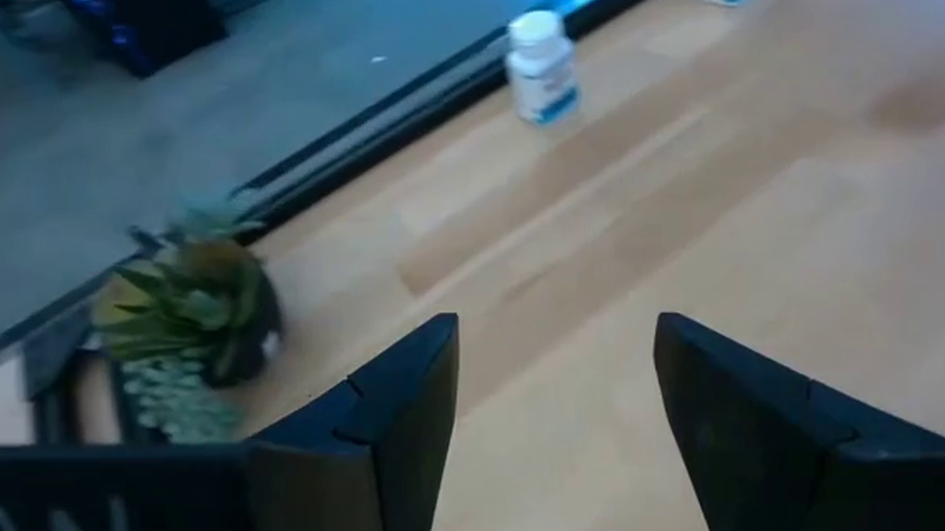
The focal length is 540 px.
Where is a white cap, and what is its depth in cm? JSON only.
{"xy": [535, 28], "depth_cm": 41.6}
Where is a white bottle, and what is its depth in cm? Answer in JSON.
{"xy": [538, 62], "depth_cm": 42.1}
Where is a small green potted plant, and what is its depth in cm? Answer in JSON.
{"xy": [186, 308], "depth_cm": 29.6}
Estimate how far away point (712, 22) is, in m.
0.507
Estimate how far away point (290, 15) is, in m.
2.586
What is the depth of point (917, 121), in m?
0.393
